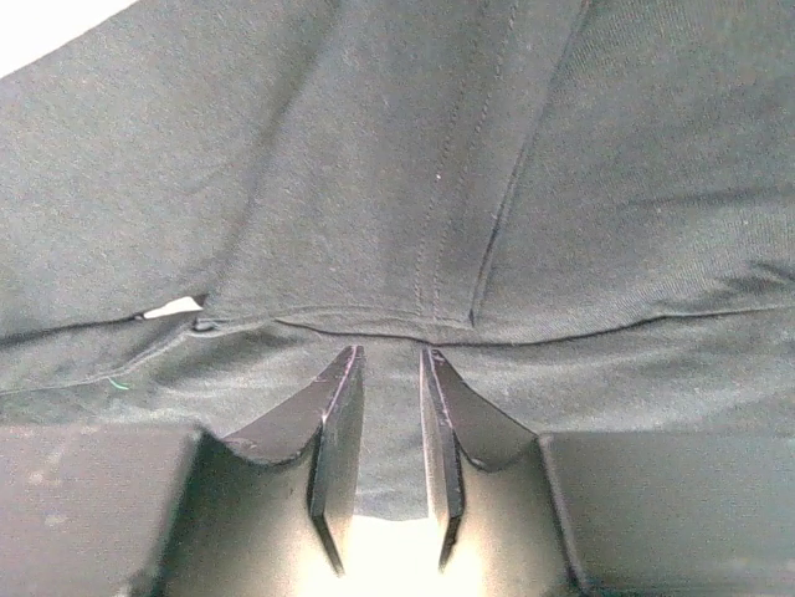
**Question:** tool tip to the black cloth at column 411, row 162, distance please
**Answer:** ~6.3 cm

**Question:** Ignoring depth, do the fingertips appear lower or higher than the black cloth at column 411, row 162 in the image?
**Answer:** lower

